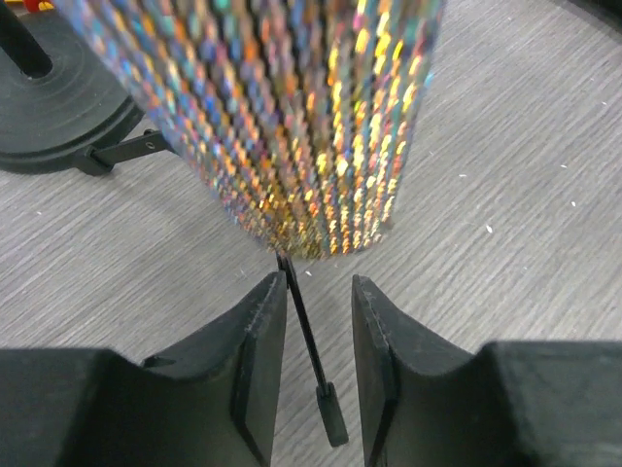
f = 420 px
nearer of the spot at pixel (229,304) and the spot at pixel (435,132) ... The spot at pixel (229,304)
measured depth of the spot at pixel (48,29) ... 254 millimetres
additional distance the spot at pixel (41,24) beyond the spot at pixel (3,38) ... 49 millimetres
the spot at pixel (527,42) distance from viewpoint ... 264 millimetres
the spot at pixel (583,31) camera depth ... 267 millimetres
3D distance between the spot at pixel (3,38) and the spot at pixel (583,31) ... 335 millimetres
